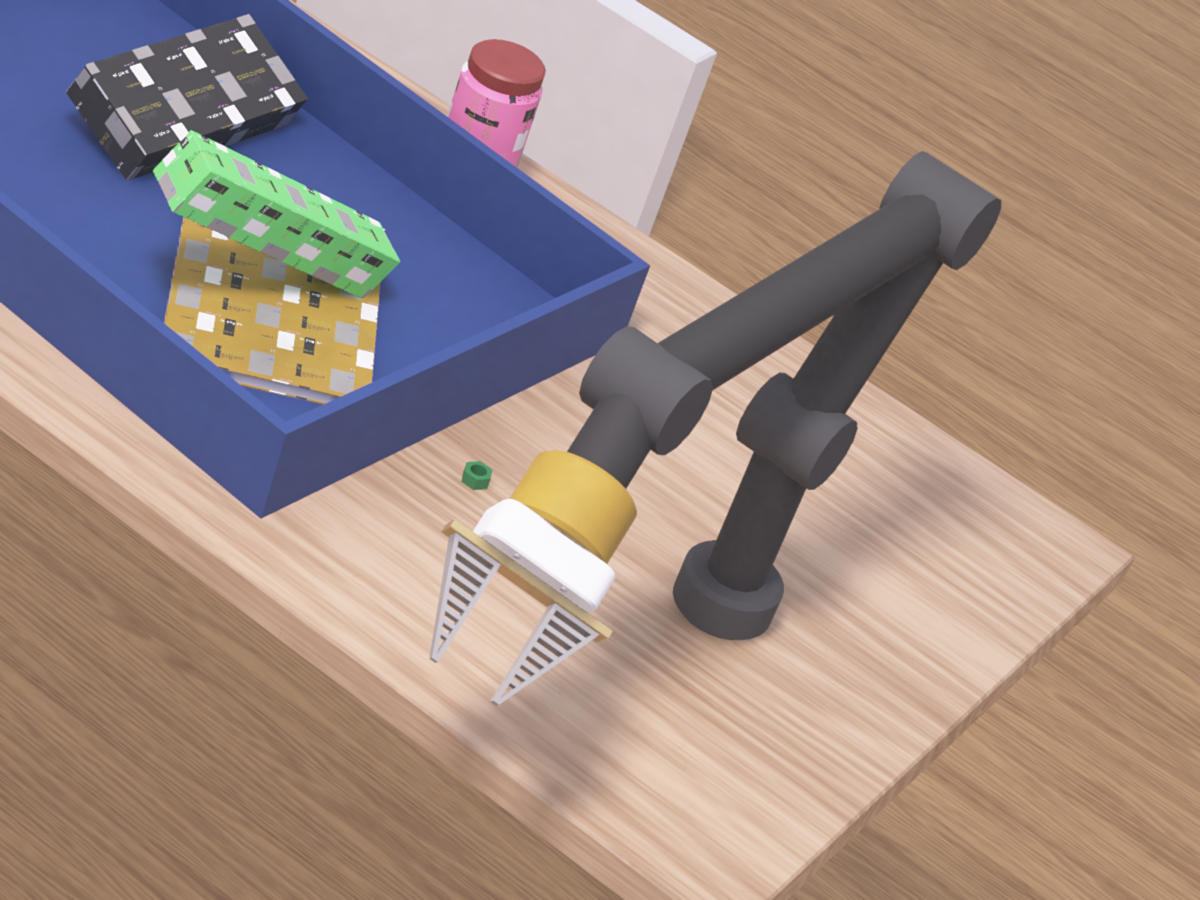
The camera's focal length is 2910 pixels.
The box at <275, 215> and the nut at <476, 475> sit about 0.2 m from each other.
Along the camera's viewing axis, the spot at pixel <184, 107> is 2.2 m out.
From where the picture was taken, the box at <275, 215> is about 2.1 m away.
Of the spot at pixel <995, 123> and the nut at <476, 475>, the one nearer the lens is the nut at <476, 475>.
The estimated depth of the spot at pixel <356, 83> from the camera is 2.3 m.
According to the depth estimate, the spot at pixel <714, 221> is 4.0 m from the camera.
